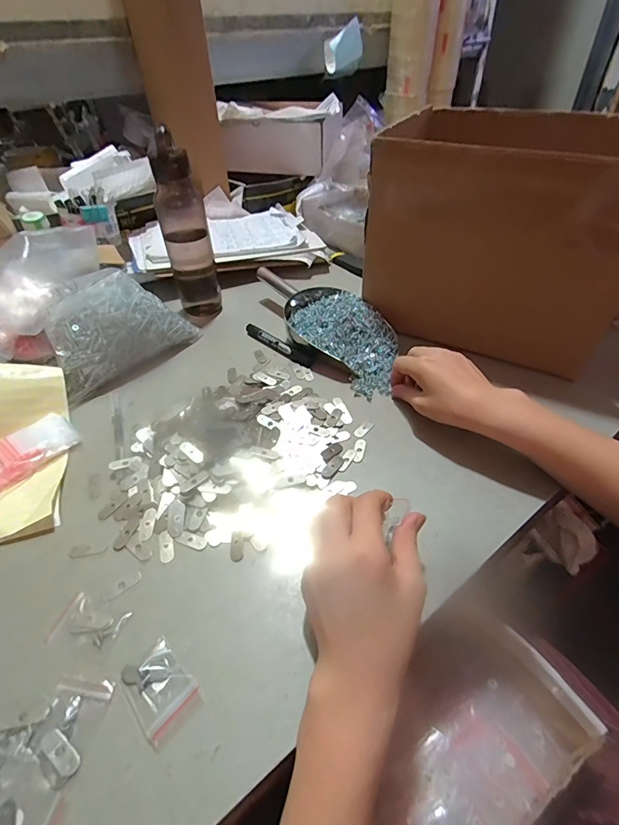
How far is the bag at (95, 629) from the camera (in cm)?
32.5
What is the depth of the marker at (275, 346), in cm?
59.6
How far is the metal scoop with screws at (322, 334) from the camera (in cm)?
60.6
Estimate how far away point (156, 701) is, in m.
0.285
